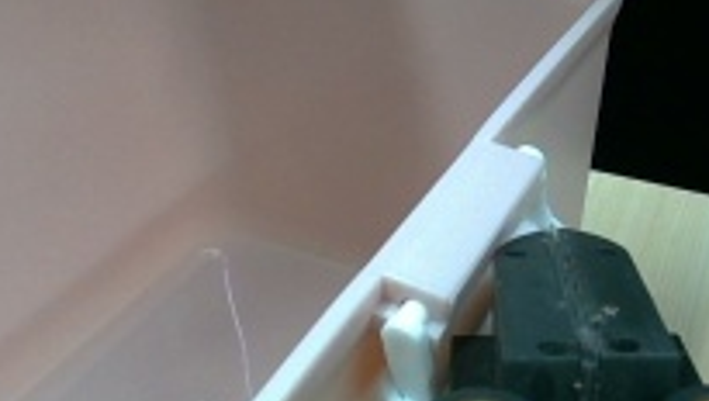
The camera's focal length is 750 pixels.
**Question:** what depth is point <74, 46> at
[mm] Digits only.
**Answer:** 243

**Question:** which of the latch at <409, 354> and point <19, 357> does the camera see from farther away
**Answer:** point <19, 357>

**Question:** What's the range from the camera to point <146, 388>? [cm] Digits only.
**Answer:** 25

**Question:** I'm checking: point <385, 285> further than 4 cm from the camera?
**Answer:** yes

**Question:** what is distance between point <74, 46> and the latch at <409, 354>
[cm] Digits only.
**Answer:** 20

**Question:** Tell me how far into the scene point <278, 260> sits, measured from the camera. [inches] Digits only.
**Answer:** 11

